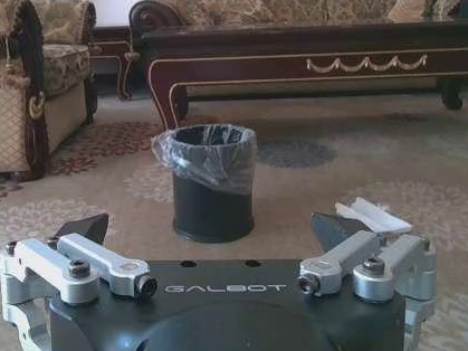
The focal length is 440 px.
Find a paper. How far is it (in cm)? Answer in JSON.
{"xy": [373, 212], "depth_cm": 121.9}
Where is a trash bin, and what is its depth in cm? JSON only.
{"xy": [213, 181], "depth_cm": 108.9}
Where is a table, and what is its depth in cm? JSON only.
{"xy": [333, 48], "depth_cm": 166.7}
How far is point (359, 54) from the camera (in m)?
1.67
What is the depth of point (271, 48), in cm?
167.0
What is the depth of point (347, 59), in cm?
167.9
